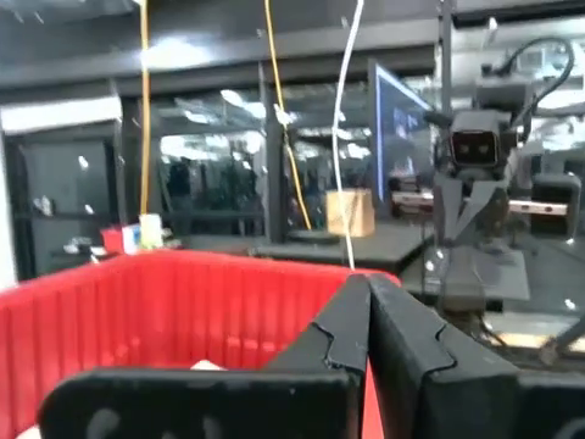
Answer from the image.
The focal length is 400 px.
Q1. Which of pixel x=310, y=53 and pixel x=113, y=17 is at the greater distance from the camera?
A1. Pixel x=113, y=17.

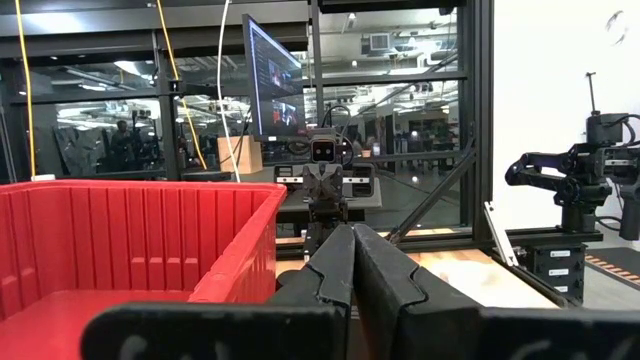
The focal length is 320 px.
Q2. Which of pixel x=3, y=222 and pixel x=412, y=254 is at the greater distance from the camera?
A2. Pixel x=412, y=254.

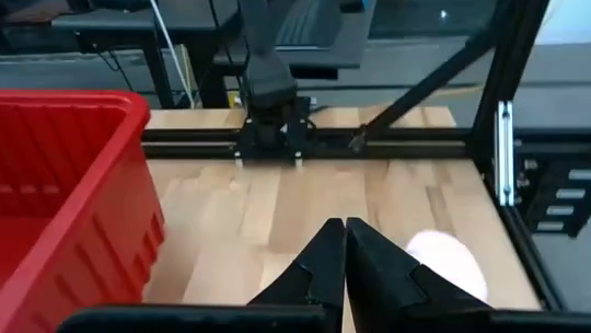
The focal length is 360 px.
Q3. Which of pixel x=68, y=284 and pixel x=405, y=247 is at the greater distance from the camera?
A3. Pixel x=405, y=247.

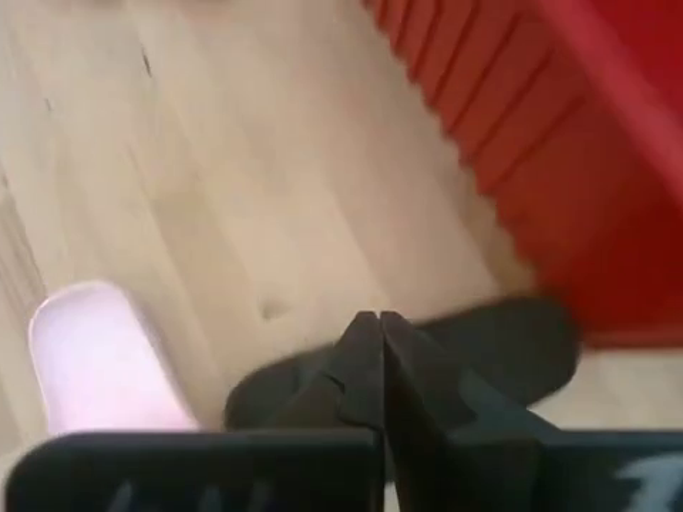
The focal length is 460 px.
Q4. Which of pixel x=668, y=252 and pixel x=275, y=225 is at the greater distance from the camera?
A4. Pixel x=275, y=225.

